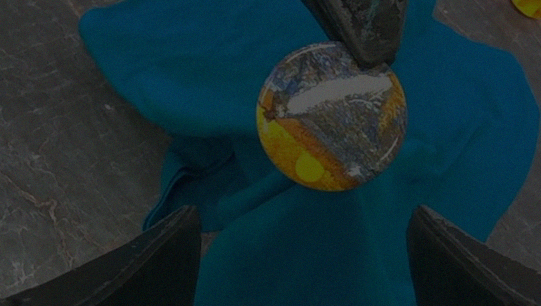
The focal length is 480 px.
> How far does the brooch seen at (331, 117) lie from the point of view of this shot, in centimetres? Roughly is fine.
13
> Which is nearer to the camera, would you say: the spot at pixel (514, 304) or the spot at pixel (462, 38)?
spot at pixel (514, 304)
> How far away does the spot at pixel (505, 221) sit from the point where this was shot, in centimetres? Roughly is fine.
39
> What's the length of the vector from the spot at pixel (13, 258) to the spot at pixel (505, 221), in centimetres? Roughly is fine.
36
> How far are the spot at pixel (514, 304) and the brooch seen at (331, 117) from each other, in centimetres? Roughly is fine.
7
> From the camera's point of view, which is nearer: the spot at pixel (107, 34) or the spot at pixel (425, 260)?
spot at pixel (425, 260)
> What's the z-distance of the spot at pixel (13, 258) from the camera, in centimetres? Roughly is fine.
27
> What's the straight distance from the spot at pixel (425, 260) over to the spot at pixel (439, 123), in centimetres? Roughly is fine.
31
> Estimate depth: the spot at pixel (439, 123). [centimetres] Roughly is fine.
41
